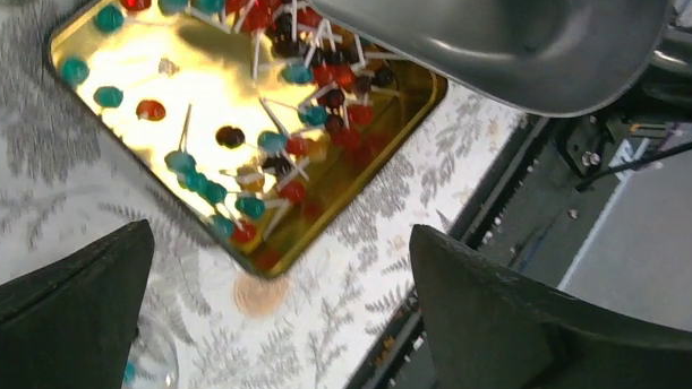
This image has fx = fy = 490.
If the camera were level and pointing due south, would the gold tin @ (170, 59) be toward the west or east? east
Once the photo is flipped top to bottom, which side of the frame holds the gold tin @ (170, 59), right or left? left
